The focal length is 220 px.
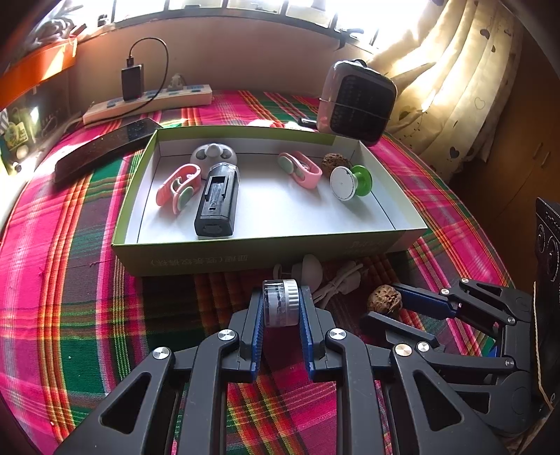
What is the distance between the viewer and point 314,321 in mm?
86

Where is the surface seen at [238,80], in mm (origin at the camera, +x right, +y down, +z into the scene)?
(-101, -381, 413)

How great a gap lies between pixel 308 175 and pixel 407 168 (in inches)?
9.86

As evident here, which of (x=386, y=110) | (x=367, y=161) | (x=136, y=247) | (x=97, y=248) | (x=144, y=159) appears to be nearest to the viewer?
(x=136, y=247)

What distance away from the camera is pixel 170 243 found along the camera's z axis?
0.10 meters

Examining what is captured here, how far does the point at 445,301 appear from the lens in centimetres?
11.1

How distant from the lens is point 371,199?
0.735ft

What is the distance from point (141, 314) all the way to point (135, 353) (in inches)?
0.98

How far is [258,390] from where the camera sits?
3.84 inches

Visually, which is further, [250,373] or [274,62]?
[274,62]

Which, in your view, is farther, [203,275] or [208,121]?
[208,121]

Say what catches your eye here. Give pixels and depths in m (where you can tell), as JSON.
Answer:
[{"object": "green box", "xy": [245, 253], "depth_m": 0.123}, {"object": "small clear jar", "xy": [281, 303]}]

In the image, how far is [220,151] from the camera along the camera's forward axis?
0.600 ft

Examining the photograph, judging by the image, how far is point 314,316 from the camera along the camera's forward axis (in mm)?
90

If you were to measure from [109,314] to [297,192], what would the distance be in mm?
187

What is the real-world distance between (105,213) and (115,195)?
0.02 meters

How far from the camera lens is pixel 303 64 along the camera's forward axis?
16.33 inches

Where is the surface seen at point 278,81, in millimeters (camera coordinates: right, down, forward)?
(-4, -395, 442)
